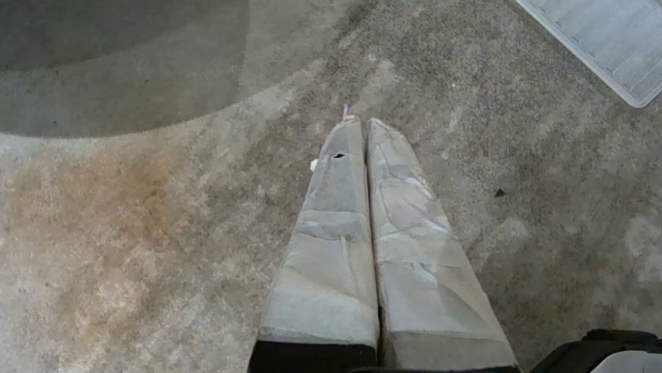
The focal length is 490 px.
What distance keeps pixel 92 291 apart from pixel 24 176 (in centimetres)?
19.2

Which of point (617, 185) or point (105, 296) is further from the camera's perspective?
point (617, 185)

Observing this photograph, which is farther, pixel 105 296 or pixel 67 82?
pixel 67 82

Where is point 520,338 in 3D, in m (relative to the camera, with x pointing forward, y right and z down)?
(0.629, 0.237, 0.190)

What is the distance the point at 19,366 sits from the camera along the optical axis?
24.02 inches

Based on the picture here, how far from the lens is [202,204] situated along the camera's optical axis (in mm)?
658

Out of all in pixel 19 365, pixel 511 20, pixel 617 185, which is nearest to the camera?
pixel 19 365

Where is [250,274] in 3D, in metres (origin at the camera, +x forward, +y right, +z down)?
(0.640, -0.105, 0.114)

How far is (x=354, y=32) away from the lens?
28.20 inches

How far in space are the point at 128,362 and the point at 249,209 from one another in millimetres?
241

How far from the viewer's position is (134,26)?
0.713 meters

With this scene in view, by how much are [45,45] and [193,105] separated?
0.250 meters

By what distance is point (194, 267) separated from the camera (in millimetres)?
640

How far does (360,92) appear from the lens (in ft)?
2.285

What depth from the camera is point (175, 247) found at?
2.115 feet

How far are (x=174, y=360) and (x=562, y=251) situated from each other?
1.701 feet

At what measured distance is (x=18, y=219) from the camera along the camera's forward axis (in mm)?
649

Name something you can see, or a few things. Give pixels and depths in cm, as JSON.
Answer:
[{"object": "lid", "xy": [610, 12], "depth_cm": 73.0}]
